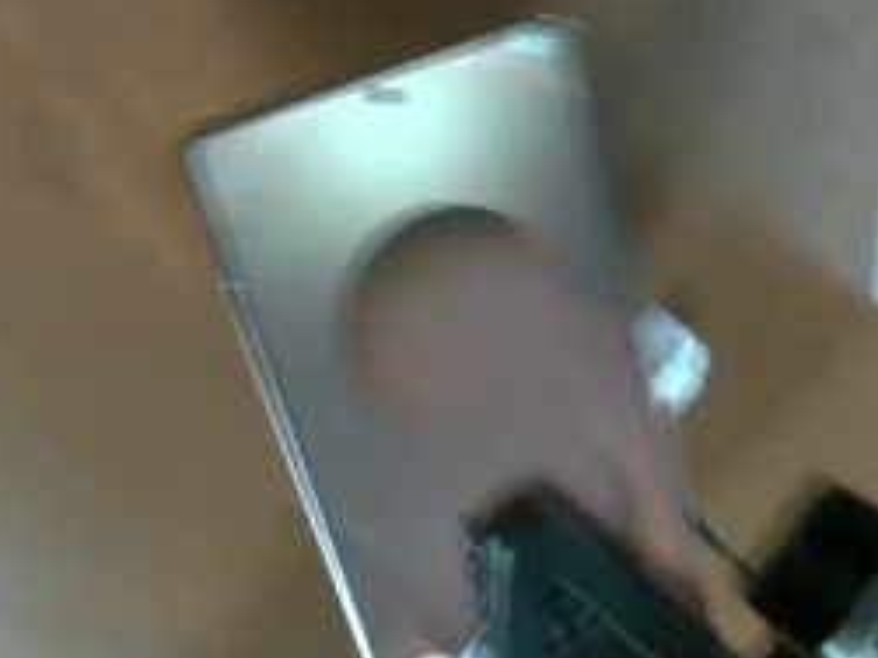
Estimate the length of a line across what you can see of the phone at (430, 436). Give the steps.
True size ≈ 7.5 cm
Edges: (295, 481), (637, 368)
Size in the image = √((637 − 295)² + (481 − 368)²) = 360 px
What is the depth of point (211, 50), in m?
0.284
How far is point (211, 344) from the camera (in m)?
0.362
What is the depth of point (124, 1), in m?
0.257
